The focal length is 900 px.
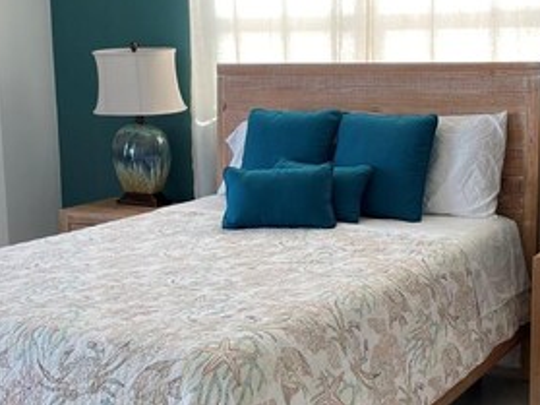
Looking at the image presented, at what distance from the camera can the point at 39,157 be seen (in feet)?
17.1

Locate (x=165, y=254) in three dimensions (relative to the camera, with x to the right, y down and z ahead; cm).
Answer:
(-35, 17, 303)

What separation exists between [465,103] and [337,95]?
0.60 m

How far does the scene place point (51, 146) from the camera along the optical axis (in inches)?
208

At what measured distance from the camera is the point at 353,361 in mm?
2335

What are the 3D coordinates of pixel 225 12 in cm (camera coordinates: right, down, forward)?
(-22, -95, 449)

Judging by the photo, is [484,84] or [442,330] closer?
[442,330]

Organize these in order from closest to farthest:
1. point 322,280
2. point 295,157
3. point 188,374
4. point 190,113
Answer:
point 188,374 < point 322,280 < point 295,157 < point 190,113

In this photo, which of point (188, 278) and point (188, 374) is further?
point (188, 278)

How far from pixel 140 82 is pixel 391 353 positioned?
234 cm

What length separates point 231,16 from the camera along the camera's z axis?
176 inches

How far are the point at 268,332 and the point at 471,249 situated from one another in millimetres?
1246

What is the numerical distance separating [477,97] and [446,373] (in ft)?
4.41

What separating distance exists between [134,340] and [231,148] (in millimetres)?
2227

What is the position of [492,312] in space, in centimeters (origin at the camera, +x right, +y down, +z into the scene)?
(81, 40, 322)

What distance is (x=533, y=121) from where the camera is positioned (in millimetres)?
3584

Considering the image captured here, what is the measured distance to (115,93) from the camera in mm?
4469

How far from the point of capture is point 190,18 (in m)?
4.60

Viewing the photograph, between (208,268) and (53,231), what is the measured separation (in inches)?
110

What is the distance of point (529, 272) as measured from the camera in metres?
3.59

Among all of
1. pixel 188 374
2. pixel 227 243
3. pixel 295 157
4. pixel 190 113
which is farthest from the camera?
pixel 190 113

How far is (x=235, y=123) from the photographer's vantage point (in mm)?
4372

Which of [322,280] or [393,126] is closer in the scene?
[322,280]
